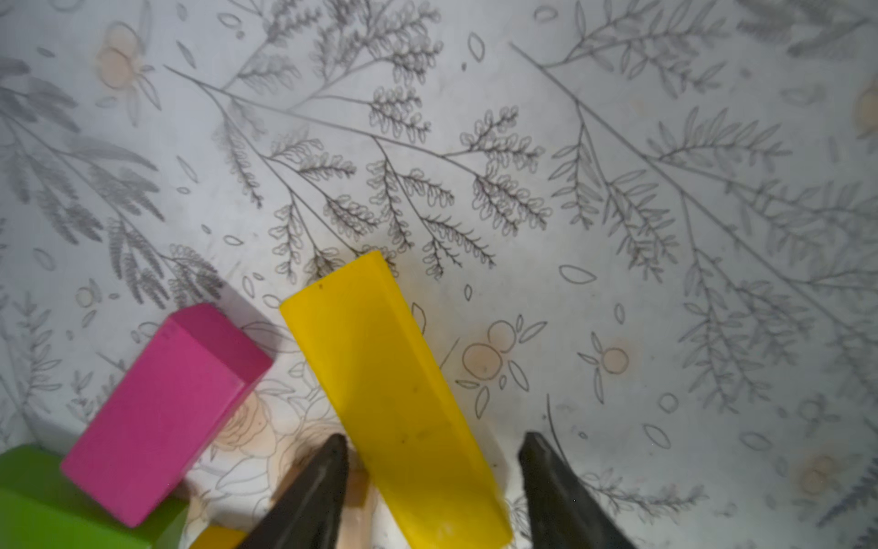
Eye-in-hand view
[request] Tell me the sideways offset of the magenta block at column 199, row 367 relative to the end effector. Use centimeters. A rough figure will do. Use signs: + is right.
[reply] -7
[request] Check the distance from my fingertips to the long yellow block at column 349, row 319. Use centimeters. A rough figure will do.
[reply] 5
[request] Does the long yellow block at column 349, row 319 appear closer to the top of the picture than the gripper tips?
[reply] yes
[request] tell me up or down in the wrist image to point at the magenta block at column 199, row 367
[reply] up
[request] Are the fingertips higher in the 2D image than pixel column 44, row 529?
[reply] yes
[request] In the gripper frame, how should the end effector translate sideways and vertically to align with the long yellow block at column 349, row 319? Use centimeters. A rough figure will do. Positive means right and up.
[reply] (-2, 4)
